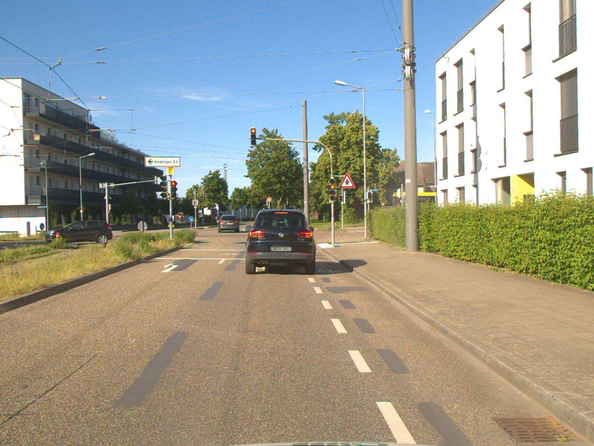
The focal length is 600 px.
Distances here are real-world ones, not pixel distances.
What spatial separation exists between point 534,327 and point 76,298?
7.76m

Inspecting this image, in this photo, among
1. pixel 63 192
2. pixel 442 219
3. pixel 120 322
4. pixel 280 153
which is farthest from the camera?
pixel 280 153

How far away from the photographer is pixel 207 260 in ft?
66.9

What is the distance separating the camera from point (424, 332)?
8.09 metres

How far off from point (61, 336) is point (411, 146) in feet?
54.6

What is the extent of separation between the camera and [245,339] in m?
7.48

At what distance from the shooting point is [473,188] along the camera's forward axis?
2672cm

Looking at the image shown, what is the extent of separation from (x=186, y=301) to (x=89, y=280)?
4.33 meters

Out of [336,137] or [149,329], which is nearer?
[149,329]

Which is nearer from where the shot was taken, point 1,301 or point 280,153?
point 1,301

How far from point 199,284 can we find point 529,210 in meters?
7.27

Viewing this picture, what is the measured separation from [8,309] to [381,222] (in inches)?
888

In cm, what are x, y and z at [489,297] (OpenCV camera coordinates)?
(322, 118, 994)

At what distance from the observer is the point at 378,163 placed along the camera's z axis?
206 ft

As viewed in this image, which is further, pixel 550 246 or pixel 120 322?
pixel 550 246

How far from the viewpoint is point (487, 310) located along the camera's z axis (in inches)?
346

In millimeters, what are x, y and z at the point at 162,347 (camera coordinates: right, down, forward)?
(-1552, 1364, 6926)

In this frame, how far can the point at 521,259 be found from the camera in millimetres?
13475

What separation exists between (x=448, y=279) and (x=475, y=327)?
5276 millimetres

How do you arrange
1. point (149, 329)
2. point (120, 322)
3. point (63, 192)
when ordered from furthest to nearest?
point (63, 192) → point (120, 322) → point (149, 329)

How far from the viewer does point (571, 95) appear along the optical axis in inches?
723

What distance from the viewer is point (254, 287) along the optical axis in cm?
1268

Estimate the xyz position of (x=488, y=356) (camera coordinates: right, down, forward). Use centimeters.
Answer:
(203, 136, 634)
